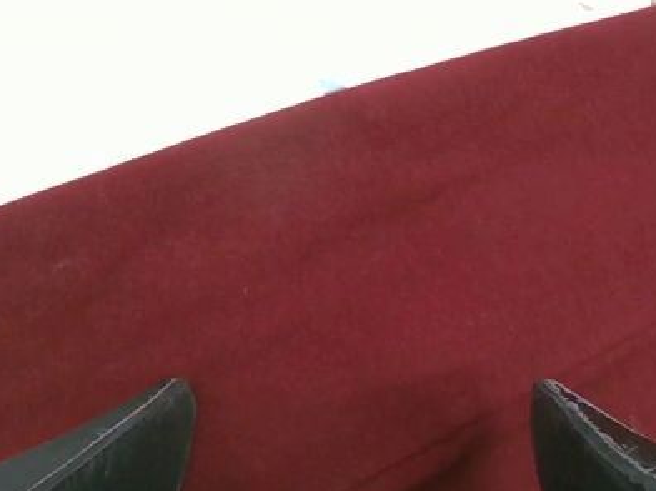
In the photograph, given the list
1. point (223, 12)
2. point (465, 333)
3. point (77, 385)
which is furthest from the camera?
point (223, 12)

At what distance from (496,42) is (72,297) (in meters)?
0.15

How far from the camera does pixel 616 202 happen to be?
18.9 cm

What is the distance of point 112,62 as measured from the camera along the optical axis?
0.592ft

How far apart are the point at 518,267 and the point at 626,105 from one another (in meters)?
0.07

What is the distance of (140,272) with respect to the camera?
157 millimetres

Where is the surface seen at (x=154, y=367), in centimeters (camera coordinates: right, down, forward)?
(-4.0, 2.8, 15.3)

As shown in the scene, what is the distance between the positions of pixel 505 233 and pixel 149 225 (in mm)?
95

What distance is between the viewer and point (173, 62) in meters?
0.18

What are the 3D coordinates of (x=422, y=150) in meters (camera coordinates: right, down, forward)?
(0.027, -0.026, 0.182)

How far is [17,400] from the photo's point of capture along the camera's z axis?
14.5cm

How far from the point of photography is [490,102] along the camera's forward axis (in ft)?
0.62

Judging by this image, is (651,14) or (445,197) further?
(651,14)

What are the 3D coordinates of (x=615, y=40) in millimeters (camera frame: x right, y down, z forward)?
(92, -66, 203)

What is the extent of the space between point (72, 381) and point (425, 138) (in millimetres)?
109

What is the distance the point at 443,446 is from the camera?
0.531 ft

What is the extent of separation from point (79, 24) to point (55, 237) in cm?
6.3

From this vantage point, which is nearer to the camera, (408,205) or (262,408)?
(262,408)

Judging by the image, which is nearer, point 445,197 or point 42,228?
point 42,228

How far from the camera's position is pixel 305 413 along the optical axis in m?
0.16

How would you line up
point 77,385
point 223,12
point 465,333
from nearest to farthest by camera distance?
point 77,385 → point 465,333 → point 223,12

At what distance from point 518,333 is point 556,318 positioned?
0.01 metres

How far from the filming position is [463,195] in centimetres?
18.2
